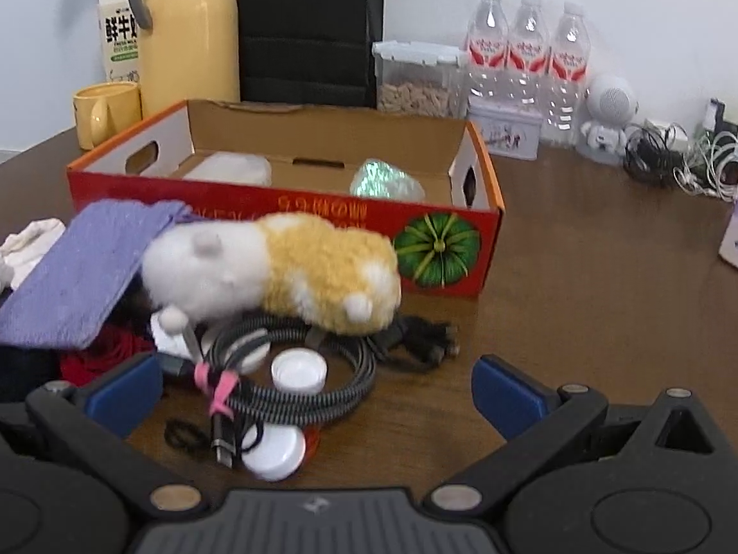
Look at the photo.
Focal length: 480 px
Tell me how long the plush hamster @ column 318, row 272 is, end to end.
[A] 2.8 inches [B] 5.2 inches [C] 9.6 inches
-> B
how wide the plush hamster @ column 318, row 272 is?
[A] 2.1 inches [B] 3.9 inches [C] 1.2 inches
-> A
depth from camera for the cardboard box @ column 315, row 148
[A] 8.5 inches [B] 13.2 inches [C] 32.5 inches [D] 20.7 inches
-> D
